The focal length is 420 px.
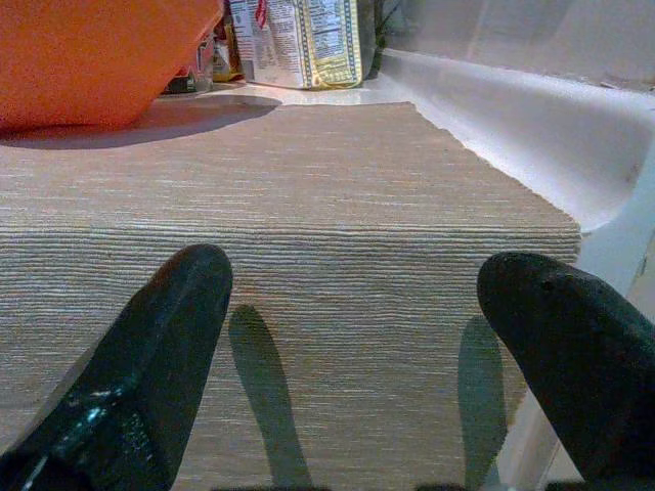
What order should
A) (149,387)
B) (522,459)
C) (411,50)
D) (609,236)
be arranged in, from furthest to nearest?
1. (411,50)
2. (522,459)
3. (609,236)
4. (149,387)

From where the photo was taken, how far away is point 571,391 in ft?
0.246

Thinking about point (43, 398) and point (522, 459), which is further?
point (522, 459)

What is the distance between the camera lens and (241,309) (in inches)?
4.98

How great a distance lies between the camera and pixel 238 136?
0.219m

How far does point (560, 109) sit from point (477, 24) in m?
0.130

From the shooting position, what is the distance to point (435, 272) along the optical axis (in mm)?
121

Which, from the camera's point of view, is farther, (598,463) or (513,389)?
(513,389)

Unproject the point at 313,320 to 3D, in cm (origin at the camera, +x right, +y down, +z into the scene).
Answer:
(-0.4, 2.5, 12.8)

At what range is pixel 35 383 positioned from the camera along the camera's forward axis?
0.466 ft

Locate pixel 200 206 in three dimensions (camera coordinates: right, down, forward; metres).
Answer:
(-0.040, -0.011, 0.130)

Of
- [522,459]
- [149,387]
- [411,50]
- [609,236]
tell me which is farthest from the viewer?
[411,50]

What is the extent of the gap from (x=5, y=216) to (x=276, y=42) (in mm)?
358

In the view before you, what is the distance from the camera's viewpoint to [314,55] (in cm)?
41.3

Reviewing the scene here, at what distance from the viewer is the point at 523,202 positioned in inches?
5.28

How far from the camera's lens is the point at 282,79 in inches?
17.19

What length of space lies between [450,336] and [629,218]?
0.202 ft

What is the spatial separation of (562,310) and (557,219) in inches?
2.21

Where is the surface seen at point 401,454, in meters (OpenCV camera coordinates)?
(0.030, 0.086, 0.166)

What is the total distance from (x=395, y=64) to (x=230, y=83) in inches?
7.67

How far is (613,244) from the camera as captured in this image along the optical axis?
121mm

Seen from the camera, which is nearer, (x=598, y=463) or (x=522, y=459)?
(x=598, y=463)

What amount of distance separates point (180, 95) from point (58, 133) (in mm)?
177
